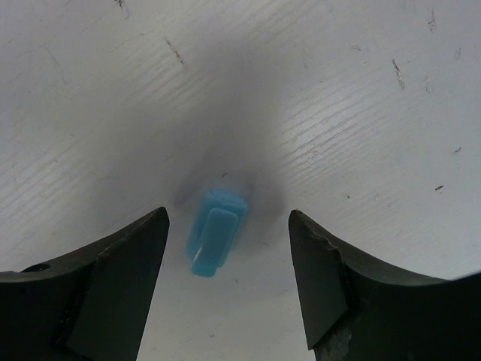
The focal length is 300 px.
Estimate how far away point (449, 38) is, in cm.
13.5
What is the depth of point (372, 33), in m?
0.132
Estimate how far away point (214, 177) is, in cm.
15.3
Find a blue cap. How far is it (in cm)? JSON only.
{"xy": [222, 210], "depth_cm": 14.4}
